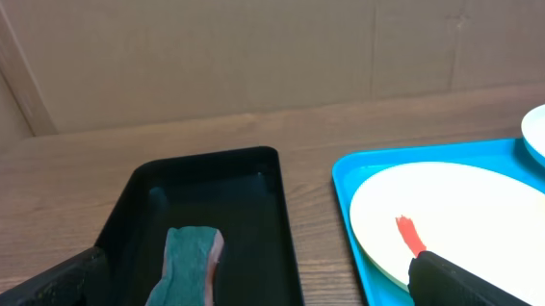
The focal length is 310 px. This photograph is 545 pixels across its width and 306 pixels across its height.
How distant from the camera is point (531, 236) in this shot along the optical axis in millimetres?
287

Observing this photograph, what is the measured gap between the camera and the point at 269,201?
1.233 feet

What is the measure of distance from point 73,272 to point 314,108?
1.843 feet

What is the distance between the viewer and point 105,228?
0.302 m

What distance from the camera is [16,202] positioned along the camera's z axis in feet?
1.449

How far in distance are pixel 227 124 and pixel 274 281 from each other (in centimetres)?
36.3

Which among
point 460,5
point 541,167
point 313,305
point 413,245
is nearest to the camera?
point 313,305

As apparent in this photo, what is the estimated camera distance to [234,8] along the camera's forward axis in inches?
21.47

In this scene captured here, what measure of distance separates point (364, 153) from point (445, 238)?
14.5cm

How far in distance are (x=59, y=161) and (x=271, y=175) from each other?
399mm

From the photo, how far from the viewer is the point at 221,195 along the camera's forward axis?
395mm

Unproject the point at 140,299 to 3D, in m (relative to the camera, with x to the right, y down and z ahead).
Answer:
(-0.120, 0.133, 0.275)

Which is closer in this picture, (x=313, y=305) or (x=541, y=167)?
(x=313, y=305)

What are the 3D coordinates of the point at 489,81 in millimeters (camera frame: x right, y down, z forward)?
(409, -136, 601)

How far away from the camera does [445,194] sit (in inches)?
13.51

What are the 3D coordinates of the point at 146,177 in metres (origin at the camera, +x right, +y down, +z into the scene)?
(-0.164, 0.032, 0.401)

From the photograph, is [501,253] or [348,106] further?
[348,106]

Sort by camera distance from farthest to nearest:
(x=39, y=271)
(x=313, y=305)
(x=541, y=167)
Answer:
(x=541, y=167)
(x=39, y=271)
(x=313, y=305)

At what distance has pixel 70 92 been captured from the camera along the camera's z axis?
2.061 feet

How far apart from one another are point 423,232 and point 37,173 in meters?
0.583

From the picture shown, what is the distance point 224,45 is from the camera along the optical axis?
0.576 metres

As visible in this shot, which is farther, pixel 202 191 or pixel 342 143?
pixel 342 143
